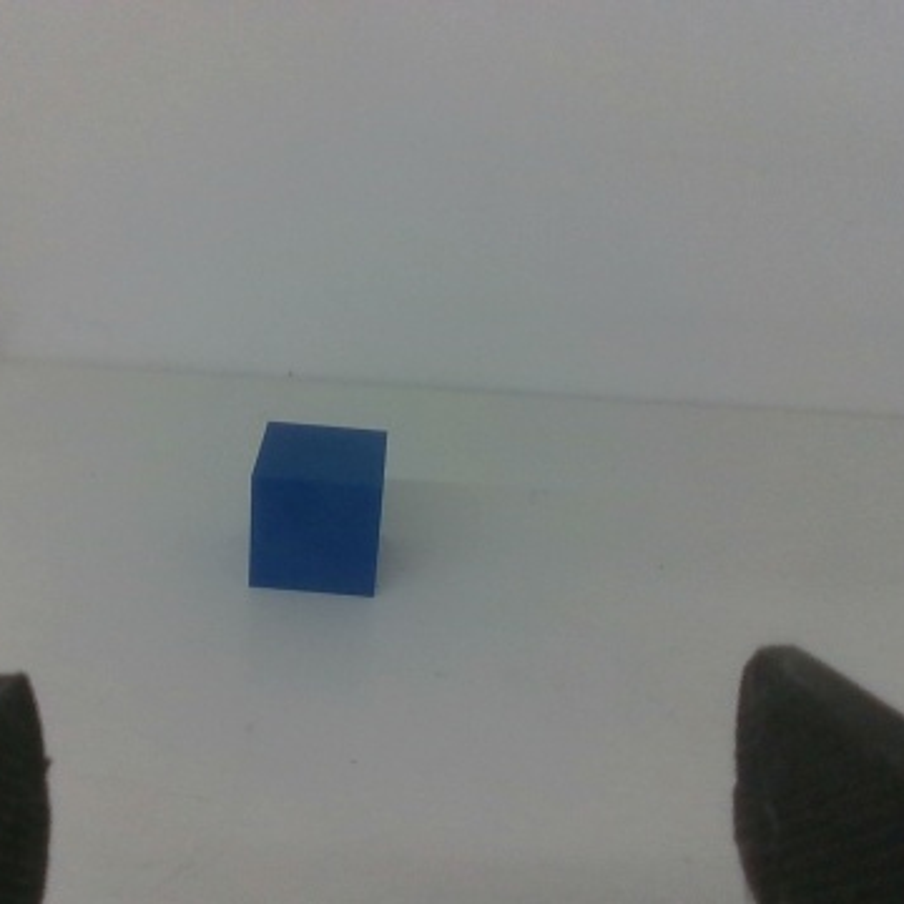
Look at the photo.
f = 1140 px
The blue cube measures 0.050 m across.
